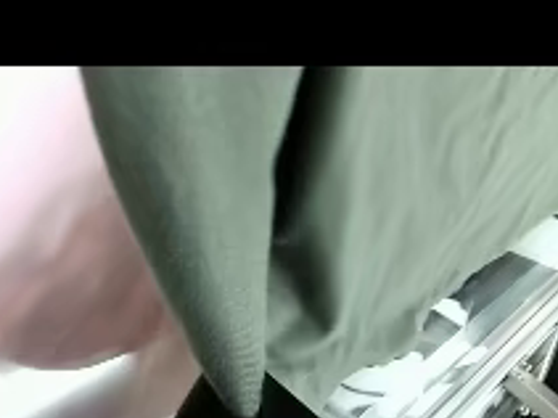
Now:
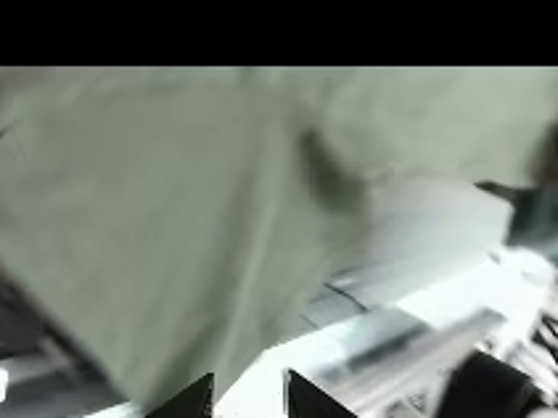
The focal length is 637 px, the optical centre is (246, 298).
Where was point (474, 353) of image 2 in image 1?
out of view
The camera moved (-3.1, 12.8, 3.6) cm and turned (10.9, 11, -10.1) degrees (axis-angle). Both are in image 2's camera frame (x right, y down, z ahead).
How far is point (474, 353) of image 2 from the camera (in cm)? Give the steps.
Same point in image 1: out of view, so can't triangulate
Depth: about 70.7 cm
